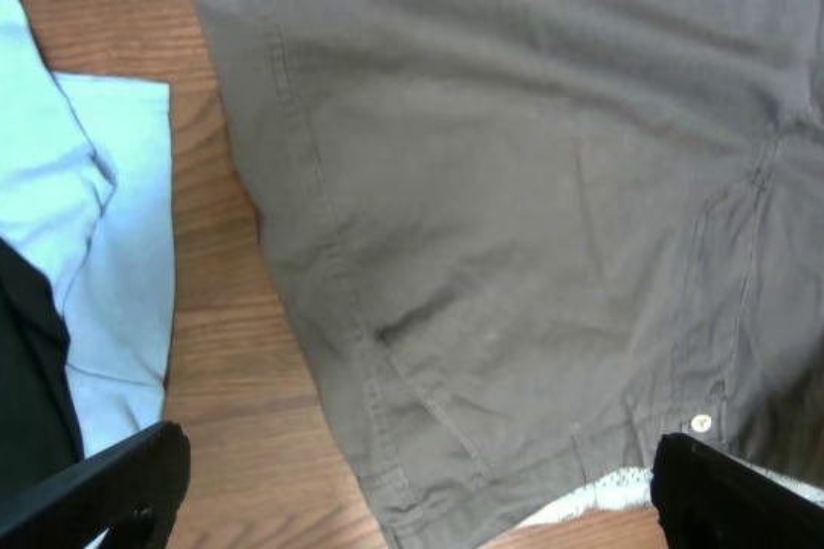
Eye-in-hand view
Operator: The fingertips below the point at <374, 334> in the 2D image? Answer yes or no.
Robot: Yes.
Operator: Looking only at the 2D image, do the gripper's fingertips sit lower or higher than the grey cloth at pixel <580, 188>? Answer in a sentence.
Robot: In the 2D image, the gripper's fingertips appear lower than the grey cloth at pixel <580, 188>.
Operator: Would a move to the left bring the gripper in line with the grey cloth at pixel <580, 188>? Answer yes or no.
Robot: no
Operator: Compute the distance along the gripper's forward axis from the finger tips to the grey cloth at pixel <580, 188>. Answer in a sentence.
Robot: Measured along the approach axis, the fingertips are short of the grey cloth at pixel <580, 188> by 241 millimeters.
